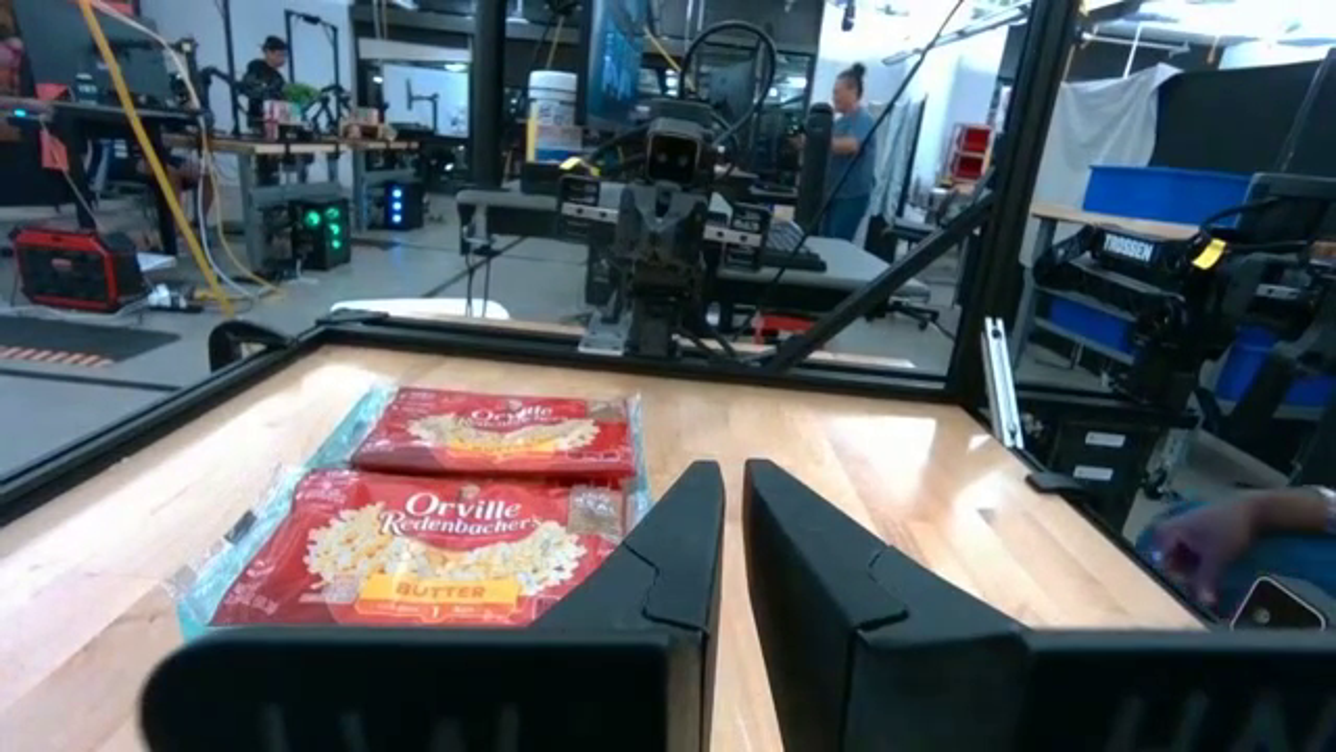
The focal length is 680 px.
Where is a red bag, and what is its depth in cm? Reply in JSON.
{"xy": [443, 431], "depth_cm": 40.5}
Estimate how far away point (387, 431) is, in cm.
39.7
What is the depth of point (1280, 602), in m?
0.370
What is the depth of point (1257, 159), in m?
2.969
